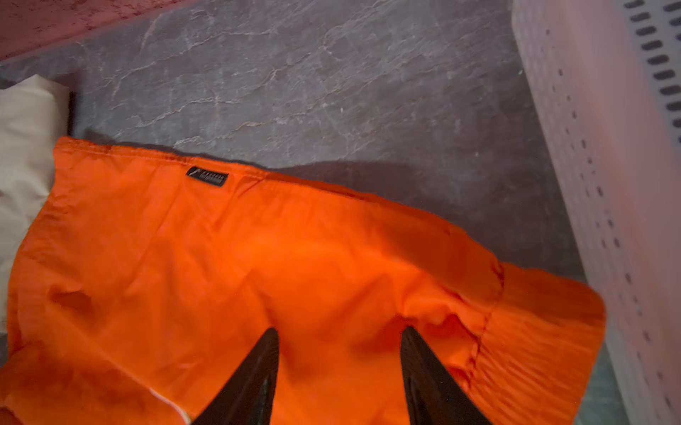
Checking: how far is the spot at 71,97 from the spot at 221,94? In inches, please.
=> roughly 10.2 in
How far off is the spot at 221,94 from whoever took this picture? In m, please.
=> It's roughly 0.250 m from the lens.
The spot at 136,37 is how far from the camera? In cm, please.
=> Around 30.5 cm.
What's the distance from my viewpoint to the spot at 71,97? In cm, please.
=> About 32.8 cm.
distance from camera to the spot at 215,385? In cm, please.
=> It's roughly 17.6 cm from the lens.
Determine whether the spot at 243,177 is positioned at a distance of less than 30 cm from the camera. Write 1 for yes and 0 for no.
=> 1
